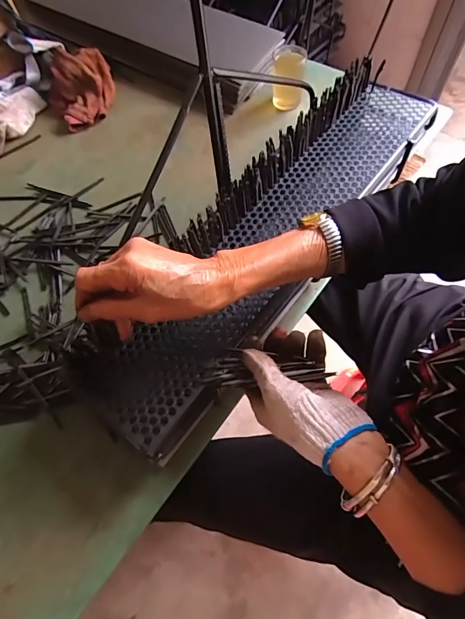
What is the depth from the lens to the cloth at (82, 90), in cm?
69.4
